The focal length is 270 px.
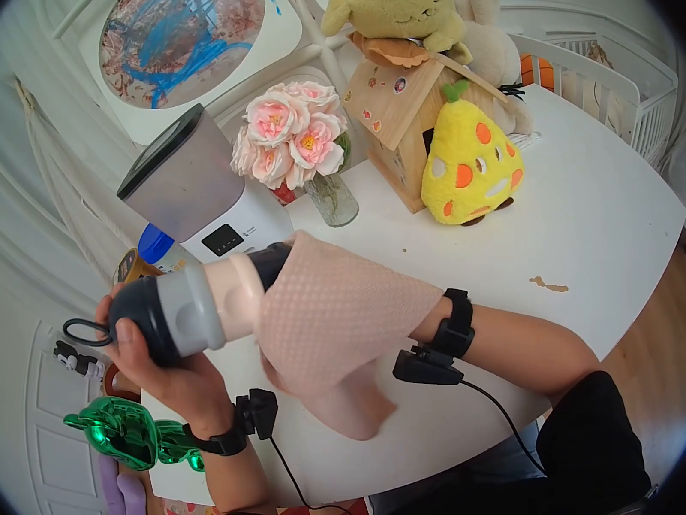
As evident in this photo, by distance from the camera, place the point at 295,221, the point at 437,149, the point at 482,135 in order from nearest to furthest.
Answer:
the point at 482,135, the point at 437,149, the point at 295,221

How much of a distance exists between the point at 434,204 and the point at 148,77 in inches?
25.08

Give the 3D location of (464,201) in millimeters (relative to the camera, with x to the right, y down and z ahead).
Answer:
(176, -80, 349)

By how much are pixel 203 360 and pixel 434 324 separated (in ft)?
0.69

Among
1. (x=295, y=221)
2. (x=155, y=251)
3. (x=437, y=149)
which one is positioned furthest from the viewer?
(x=295, y=221)

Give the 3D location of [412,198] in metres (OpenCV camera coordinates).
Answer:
(0.125, -0.105, 0.457)

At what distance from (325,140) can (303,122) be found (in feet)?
0.14

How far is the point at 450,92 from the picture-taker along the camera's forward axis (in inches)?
11.46

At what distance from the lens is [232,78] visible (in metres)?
0.40

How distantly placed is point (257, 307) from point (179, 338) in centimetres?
6.6

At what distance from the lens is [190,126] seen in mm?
285

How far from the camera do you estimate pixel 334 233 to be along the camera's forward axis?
50.4 centimetres

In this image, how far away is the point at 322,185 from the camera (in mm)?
441

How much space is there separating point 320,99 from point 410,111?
0.392 ft

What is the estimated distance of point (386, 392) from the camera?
0.32 metres

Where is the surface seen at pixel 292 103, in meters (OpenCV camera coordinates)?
(-0.064, -0.202, 0.302)

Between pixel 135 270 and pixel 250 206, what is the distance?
33.0cm

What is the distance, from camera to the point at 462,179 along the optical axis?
334mm

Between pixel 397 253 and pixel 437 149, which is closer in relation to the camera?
pixel 437 149

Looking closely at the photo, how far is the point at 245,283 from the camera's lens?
0.19m

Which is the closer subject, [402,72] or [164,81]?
[402,72]

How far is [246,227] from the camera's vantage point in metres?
0.42

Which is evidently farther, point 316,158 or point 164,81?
point 164,81
